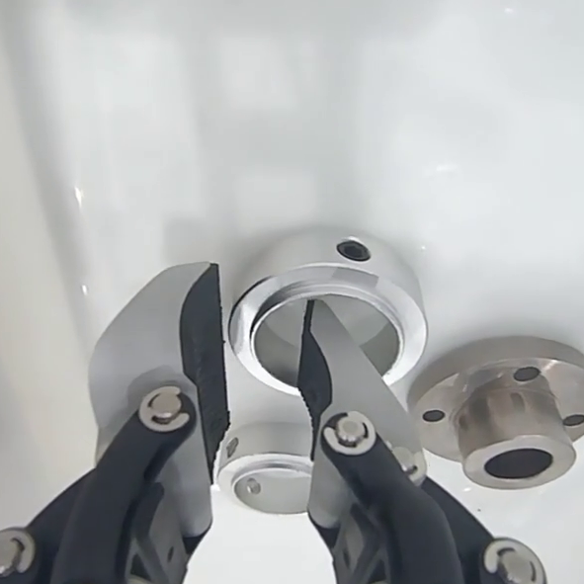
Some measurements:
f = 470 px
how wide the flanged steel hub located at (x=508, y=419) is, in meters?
0.044 meters

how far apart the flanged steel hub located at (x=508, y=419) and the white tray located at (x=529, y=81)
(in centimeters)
8.4 centimeters

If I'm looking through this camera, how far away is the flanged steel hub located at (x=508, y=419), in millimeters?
127 millimeters

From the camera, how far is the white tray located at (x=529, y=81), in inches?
3.4 inches

